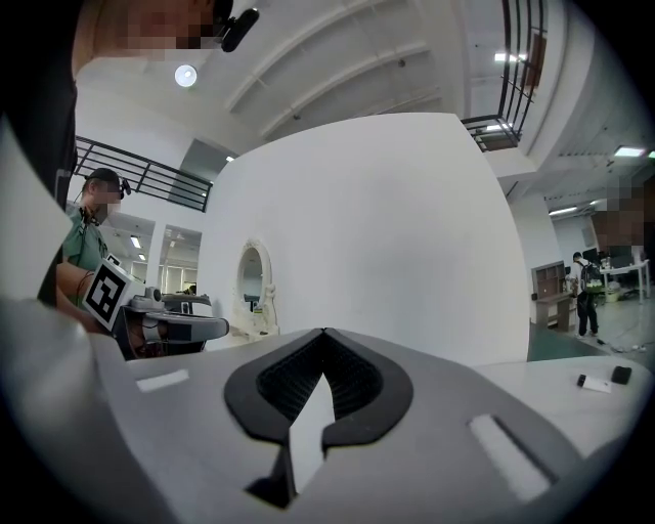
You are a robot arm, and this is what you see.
What's the distance from my viewpoint to the spot at pixel (227, 288)?
Approx. 1.55 m
Which is farther out, the spot at pixel (391, 288) or the spot at pixel (204, 197)?
The spot at pixel (204, 197)
Which has the larger depth value, the spot at pixel (232, 132) or the spot at pixel (435, 223)?
The spot at pixel (232, 132)
